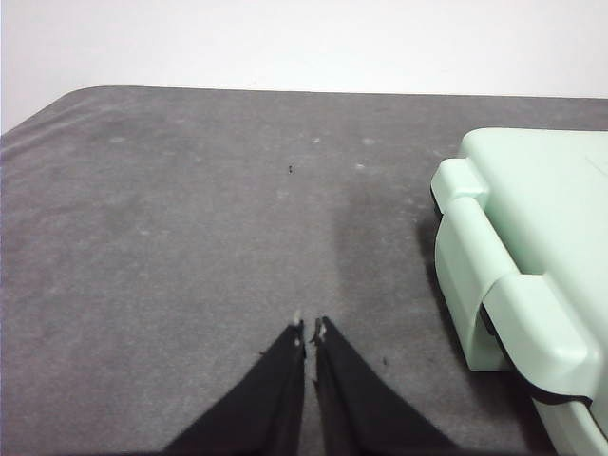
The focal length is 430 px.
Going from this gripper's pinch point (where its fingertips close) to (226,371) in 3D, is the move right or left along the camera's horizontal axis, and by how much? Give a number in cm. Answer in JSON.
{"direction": "left", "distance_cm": 4.9}

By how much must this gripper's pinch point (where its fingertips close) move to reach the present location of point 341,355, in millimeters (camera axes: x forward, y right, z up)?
(-28, 6, 1)

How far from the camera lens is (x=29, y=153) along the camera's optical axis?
0.462m

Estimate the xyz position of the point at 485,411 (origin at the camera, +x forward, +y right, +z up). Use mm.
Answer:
(226, 91, -96)

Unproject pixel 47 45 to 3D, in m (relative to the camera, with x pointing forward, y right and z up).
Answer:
(0.629, -0.383, 0.267)

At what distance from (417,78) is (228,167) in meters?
0.369

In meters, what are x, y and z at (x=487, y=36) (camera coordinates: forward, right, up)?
(0.634, 0.258, 0.281)

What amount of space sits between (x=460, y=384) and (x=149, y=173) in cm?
34.2

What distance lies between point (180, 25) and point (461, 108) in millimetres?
419

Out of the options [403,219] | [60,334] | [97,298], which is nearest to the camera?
[60,334]

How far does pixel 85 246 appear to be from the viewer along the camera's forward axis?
333mm

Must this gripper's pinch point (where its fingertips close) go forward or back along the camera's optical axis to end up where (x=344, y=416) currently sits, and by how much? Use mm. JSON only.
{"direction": "back", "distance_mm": 46}

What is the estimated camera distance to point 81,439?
0.684 ft

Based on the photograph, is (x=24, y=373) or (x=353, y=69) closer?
(x=24, y=373)

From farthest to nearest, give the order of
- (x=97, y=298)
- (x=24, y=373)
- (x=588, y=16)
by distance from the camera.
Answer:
(x=588, y=16) → (x=97, y=298) → (x=24, y=373)

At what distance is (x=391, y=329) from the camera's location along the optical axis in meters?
0.273

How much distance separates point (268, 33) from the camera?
0.625 metres

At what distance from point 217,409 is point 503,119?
61.9 cm

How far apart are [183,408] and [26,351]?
0.344 ft

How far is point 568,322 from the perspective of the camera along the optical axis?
176 mm

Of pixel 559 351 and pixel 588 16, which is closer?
pixel 559 351

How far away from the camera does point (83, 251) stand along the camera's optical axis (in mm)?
328

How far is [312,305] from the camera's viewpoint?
288mm

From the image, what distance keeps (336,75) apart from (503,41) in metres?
0.247

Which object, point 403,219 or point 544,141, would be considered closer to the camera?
point 544,141

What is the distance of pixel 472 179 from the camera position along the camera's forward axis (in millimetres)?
277

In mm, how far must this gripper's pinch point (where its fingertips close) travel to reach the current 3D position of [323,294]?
174
